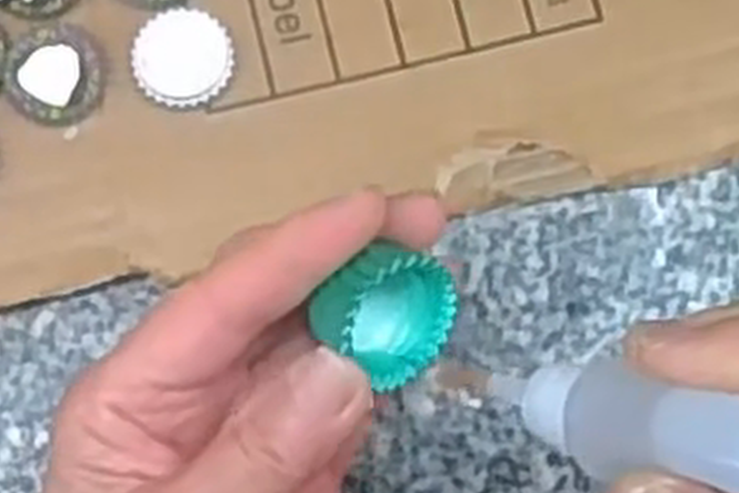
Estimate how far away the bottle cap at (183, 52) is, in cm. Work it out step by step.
Edges: (130, 58), (235, 58)
Physical span ≈ 2.9 cm
Span in pixels = 235 - 130 = 105 px
Focal length ≈ 1320 px
Distance from the camera = focal length × physical span / span in pixels = 1320 × 2.9 / 105 = 36.5 cm
